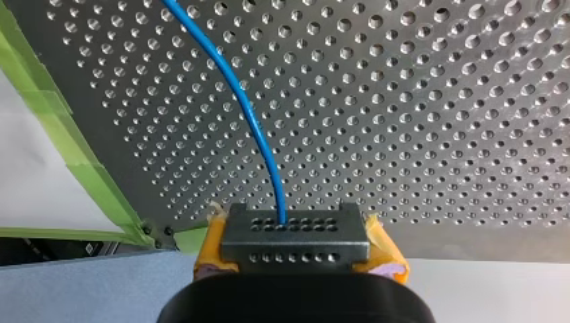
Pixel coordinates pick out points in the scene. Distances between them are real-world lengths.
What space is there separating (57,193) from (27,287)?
0.605ft

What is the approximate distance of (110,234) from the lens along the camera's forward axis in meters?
0.529

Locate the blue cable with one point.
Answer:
(252, 117)

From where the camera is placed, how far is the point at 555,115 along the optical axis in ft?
0.950

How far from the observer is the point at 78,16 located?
0.295 meters

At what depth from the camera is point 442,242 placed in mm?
420

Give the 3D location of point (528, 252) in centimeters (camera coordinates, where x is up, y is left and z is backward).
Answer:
(-8.0, -24.3, -40.8)

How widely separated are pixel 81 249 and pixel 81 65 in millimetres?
828

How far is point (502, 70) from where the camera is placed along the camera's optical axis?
0.896 ft

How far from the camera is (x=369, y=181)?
0.373 metres

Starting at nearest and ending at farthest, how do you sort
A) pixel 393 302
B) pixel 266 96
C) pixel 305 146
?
pixel 393 302 < pixel 266 96 < pixel 305 146

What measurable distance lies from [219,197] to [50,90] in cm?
18.1

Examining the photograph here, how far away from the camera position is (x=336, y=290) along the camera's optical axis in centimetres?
8.2

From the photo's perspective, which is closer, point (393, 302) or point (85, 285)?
point (393, 302)

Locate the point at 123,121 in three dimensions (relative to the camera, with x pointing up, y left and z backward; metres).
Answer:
(0.046, 0.148, -0.367)

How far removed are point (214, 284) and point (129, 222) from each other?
0.445 meters

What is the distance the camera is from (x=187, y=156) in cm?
38.8

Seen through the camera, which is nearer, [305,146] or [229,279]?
[229,279]
